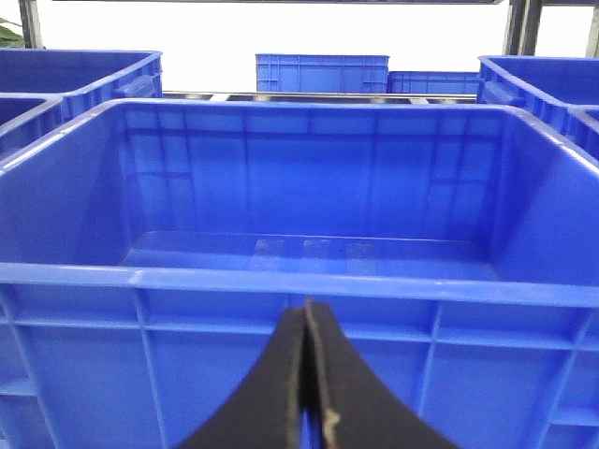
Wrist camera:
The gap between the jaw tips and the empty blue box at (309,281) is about 97 millimeters.
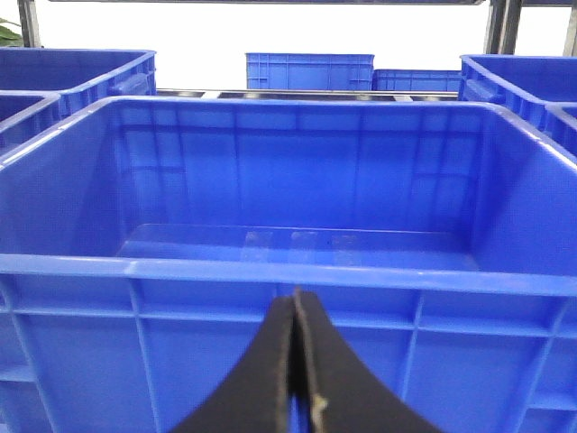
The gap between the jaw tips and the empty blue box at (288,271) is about 98 millimeters.
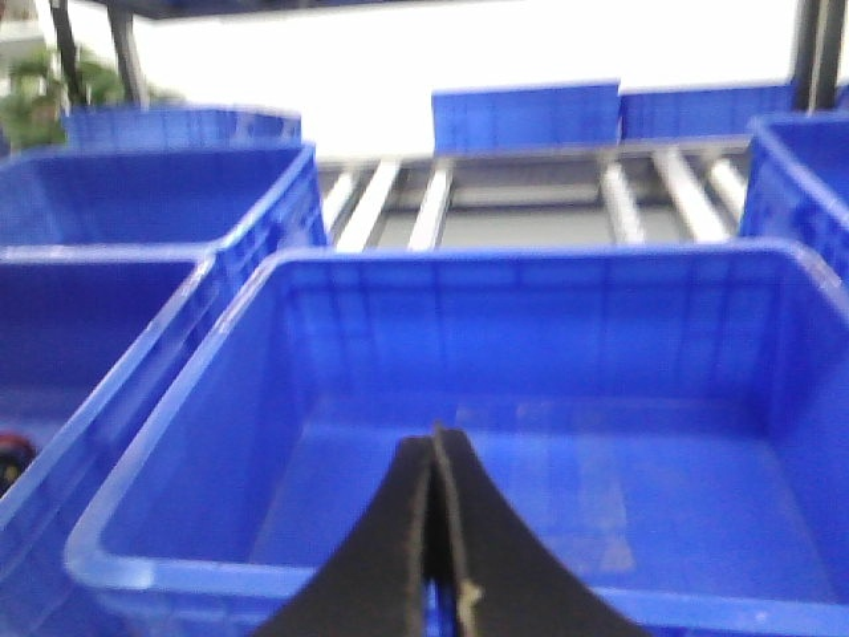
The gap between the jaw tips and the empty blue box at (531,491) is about 439 millimeters.
